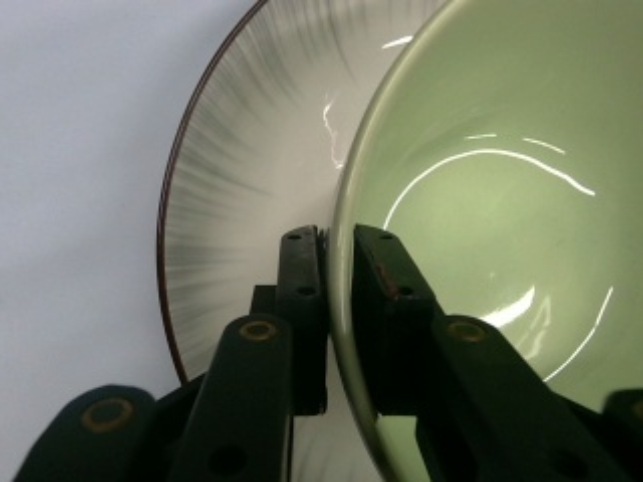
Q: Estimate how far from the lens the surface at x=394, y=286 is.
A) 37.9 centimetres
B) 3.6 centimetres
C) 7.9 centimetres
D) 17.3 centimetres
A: C)
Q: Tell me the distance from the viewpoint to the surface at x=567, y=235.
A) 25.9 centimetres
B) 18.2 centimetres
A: B)
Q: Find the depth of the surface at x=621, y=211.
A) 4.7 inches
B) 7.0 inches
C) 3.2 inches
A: B)
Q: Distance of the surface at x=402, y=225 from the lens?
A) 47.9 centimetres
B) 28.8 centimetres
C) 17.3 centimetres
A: C)
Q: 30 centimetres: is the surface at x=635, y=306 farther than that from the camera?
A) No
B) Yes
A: A)
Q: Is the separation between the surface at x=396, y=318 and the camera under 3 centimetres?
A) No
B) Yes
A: A)
